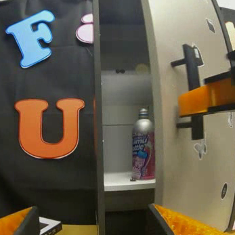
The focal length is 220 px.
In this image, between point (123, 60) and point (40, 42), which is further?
point (40, 42)

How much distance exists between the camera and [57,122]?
89.9 centimetres

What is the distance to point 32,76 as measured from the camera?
92.4cm

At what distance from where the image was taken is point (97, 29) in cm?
48.3

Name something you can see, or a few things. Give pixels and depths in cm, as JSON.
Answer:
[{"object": "silver bottle", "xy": [143, 145], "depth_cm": 51.8}, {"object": "tall grey cabinet", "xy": [114, 37], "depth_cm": 77.3}]

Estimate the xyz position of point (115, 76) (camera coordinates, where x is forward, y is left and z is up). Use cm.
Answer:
(75.8, 0.6, 16.7)

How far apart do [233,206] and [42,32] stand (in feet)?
3.69

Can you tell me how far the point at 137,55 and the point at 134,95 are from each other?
0.567 feet

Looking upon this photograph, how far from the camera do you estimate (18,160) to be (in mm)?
859

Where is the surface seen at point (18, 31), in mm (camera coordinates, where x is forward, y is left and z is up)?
(938, 495, 498)

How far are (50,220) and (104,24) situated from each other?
84.1cm

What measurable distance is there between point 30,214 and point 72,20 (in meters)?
1.10

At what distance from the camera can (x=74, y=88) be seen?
3.072 ft

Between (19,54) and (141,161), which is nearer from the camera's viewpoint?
(141,161)

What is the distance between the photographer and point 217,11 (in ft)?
1.70

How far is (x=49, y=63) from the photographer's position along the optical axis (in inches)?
37.27

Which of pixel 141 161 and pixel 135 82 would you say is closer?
pixel 141 161

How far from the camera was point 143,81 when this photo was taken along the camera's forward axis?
0.77 m
